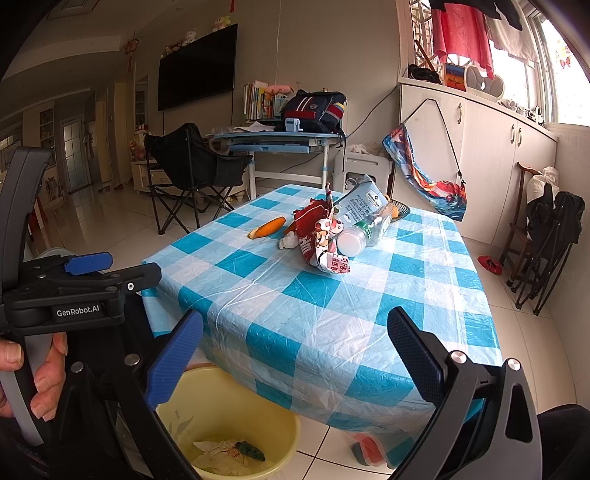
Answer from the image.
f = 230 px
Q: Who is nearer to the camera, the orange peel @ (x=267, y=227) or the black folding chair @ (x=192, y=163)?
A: The orange peel.
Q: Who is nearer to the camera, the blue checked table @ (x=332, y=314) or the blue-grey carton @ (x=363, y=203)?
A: The blue checked table.
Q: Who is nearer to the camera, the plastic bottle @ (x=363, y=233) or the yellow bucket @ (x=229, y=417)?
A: The plastic bottle.
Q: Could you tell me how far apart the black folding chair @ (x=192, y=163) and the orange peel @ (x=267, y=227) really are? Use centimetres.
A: Approximately 84.8 cm.
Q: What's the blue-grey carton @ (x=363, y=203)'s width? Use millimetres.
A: Approximately 47 mm.
